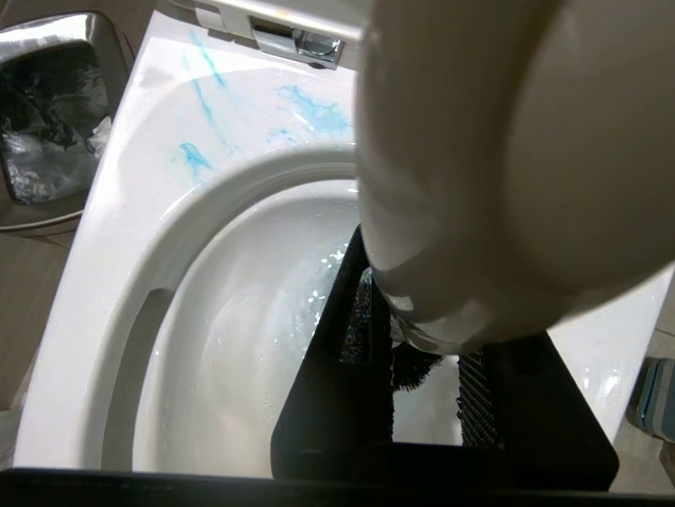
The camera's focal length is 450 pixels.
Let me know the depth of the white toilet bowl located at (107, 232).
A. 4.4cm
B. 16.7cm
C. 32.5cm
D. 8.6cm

C.

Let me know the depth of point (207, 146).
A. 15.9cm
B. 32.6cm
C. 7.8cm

B.

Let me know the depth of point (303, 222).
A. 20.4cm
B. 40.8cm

B.

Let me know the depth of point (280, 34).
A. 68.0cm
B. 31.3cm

B.

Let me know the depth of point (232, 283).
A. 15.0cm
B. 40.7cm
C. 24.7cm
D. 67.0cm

B.

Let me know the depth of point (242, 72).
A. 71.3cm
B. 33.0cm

B.

